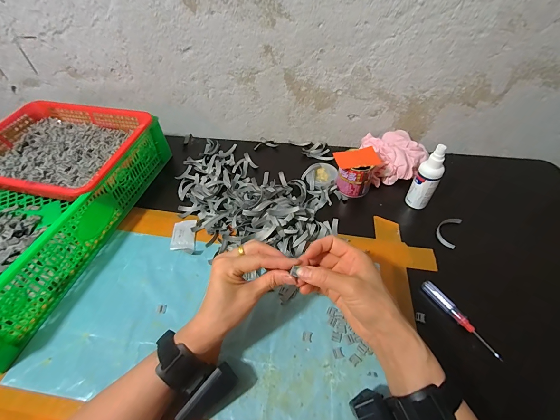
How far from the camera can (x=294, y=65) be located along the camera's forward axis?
552 mm

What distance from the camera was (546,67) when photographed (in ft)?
1.622

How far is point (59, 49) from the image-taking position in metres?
0.600

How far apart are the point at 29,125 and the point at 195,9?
1.395ft

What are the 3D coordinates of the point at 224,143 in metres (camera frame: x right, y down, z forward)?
(-0.134, -0.162, 0.681)

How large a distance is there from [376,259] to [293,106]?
0.366m

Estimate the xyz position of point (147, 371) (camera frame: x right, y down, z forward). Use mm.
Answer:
(-141, 171, 298)

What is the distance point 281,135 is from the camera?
67.2 centimetres

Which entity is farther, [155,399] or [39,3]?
[39,3]

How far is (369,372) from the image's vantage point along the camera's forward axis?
1.160 ft

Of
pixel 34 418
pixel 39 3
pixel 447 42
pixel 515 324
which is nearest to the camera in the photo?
pixel 34 418

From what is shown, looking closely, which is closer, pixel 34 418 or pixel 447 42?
pixel 34 418

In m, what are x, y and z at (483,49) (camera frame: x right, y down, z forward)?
(0.352, -0.277, 0.486)

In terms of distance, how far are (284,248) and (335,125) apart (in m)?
0.332

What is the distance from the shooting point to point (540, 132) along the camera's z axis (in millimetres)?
575

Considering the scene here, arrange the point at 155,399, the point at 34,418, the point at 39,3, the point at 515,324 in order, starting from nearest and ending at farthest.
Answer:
1. the point at 155,399
2. the point at 34,418
3. the point at 515,324
4. the point at 39,3

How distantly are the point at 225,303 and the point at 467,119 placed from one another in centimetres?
60.1

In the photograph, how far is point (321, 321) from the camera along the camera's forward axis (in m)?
0.396

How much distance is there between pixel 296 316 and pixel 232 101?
1.556 ft

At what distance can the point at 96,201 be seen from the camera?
0.470 meters

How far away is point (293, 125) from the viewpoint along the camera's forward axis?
65.0 centimetres

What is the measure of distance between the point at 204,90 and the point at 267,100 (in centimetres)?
14.0

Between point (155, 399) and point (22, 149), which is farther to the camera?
point (22, 149)
